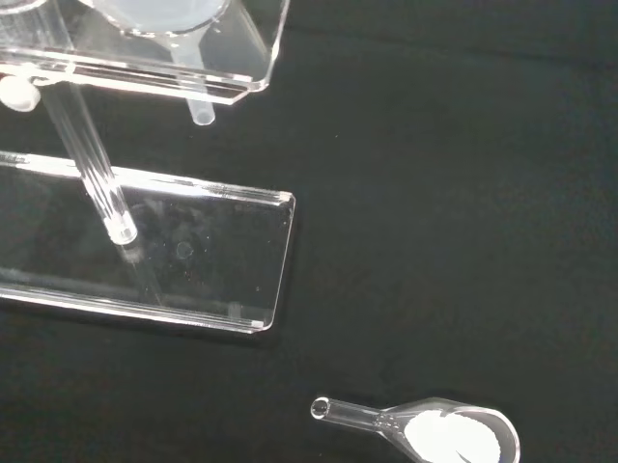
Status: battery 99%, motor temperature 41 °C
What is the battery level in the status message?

The battery level is 99%.

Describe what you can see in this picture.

A clear plastic stand with a flat base and an upper shelf is on the left, with a funnel sitting in the shelf. At the bottom right, a clear scoop-shaped piece with a narrow tube end holds something white. Everything is on a plain dark surface.

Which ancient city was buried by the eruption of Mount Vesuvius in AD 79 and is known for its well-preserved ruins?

Pompeii was buried by the eruption of Mount Vesuvius in AD 79.

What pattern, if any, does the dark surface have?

None, it looks plain

Compare the depth of the spot at pixel 336,194 and the spot at pixel 42,420; which is closer to the camera? Return JSON.

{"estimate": "spot at pixel 42,420"}

What's the range from the camera to the tabletop located at 463,193 (metres)? Return JSON.

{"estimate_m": 0.398}

Work out how far the spot at pixel 379,212 is from the camera's viewpoint. Give it in metres. Return JSON.

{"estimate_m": 0.387}

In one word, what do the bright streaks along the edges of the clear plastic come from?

Reflections

